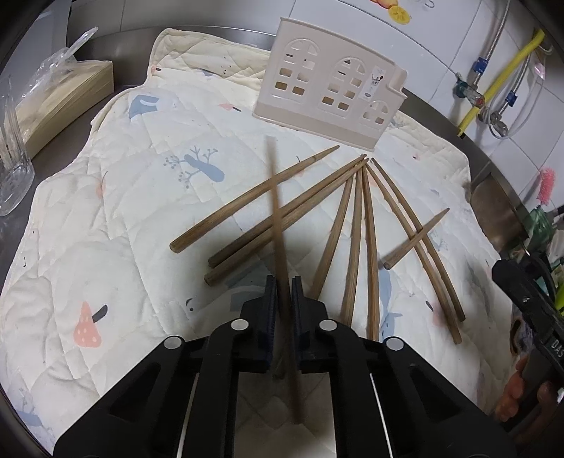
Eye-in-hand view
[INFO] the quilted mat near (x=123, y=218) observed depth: 12.3 centimetres
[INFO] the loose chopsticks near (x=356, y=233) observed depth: 17.9 centimetres
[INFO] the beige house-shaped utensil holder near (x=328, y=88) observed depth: 22.3 centimetres
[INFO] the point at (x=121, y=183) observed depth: 13.8 centimetres
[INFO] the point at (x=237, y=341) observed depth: 6.5 centimetres
